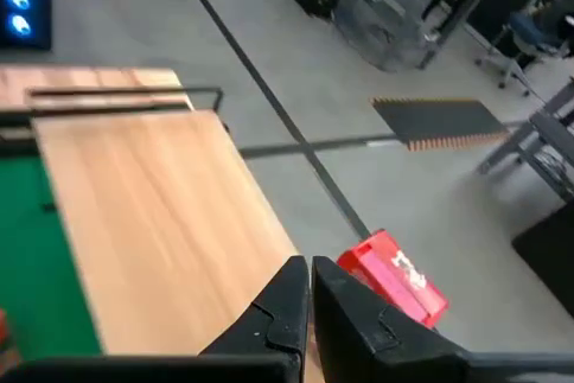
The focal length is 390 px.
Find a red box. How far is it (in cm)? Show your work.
Position in the image: (375, 261)
Opposite edges: (359, 244), (436, 322)
Size in pixels = √((436 − 359)² + (322 − 244)²) = 110 px
Actual size ≈ 7.0 cm
Distance from the camera = focal length × actual size / size in pixels = 390 × 7.0 / 110 = 24.8 cm
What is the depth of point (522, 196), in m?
2.725
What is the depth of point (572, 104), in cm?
247.2
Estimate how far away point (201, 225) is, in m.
0.373
